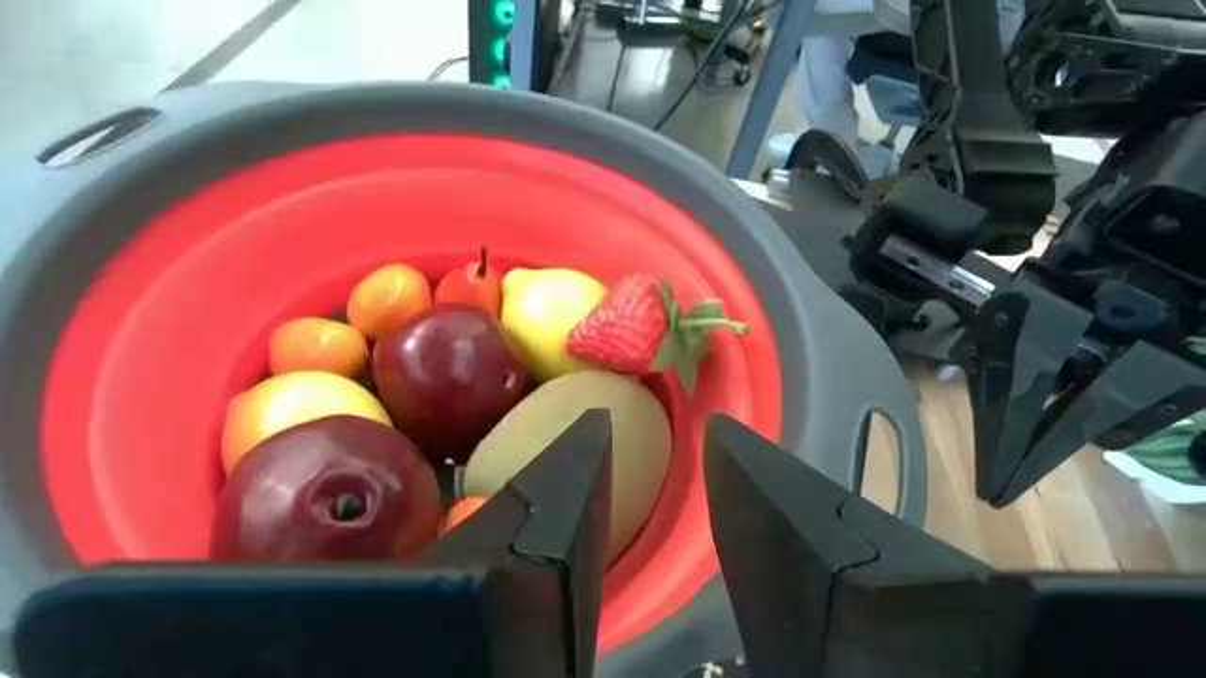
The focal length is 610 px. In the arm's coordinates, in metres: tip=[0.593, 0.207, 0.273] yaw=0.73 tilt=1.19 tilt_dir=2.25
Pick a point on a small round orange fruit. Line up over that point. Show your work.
Small round orange fruit: at (391, 294)
Going straight down, the gripper lands at: (628, 581)
Error right in the picture ≈ -0.077 m
Error up in the picture ≈ 0.092 m
Picture right, in the arm's axes = (cos(yaw), sin(yaw)) = (cos(0.73), sin(0.73)) = (0.745, 0.667)
Picture up, in the arm's axes = (-sin(yaw), cos(yaw)) = (-0.667, 0.745)
Move = error right × picture right + error up × picture up = -0.077 × (0.745, 0.667) + 0.092 × (-0.667, 0.745) = (-0.119, 0.017) m
New position = tip + move = (0.593, 0.207) + (-0.119, 0.017) = (0.474, 0.224) m
Length of the move = √((-0.119)² + 0.017²) = 0.120 m
Lined up already (within 0.02 m)? 0.120 ≥ 0.02, so no
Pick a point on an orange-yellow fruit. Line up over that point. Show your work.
Orange-yellow fruit: at (291, 398)
Going straight down, the gripper lands at: (628, 581)
Error right in the picture ≈ -0.091 m
Error up in the picture ≈ 0.042 m
Picture right, in the arm's axes = (cos(yaw), sin(yaw)) = (cos(0.73), sin(0.73)) = (0.745, 0.667)
Picture up, in the arm's axes = (-sin(yaw), cos(yaw)) = (-0.667, 0.745)
Move = error right × picture right + error up × picture up = -0.091 × (0.745, 0.667) + 0.042 × (-0.667, 0.745) = (-0.096, -0.029) m
New position = tip + move = (0.593, 0.207) + (-0.096, -0.029) = (0.497, 0.178) m
Length of the move = √((-0.096)² + (-0.029)²) = 0.100 m
Lined up already (within 0.02 m)? 0.100 ≥ 0.02, so no
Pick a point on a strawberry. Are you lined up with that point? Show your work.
Strawberry: at (634, 338)
Going straight down, the gripper lands at: (628, 581)
Error right in the picture ≈ 0.002 m
Error up in the picture ≈ 0.067 m
Picture right, in the arm's axes = (cos(yaw), sin(yaw)) = (cos(0.73), sin(0.73)) = (0.745, 0.667)
Picture up, in the arm's axes = (-sin(yaw), cos(yaw)) = (-0.667, 0.745)
Move = error right × picture right + error up × picture up = 0.002 × (0.745, 0.667) + 0.067 × (-0.667, 0.745) = (-0.043, 0.051) m
New position = tip + move = (0.593, 0.207) + (-0.043, 0.051) = (0.550, 0.258) m
Length of the move = √((-0.043)² + 0.051²) = 0.067 m
Lined up (within 0.02 m)? 0.067 ≥ 0.02, so no
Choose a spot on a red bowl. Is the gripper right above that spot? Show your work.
Red bowl: at (253, 257)
Going straight down, the gripper lands at: (628, 581)
Error right in the picture ≈ -0.114 m
Error up in the picture ≈ 0.084 m
Picture right, in the arm's axes = (cos(yaw), sin(yaw)) = (cos(0.73), sin(0.73)) = (0.745, 0.667)
Picture up, in the arm's axes = (-sin(yaw), cos(yaw)) = (-0.667, 0.745)
Move = error right × picture right + error up × picture up = -0.114 × (0.745, 0.667) + 0.084 × (-0.667, 0.745) = (-0.141, -0.013) m
New position = tip + move = (0.593, 0.207) + (-0.141, -0.013) = (0.452, 0.194) m
Length of the move = √((-0.141)² + (-0.013)²) = 0.142 m
Lined up (within 0.02 m)? 0.142 ≥ 0.02, so no
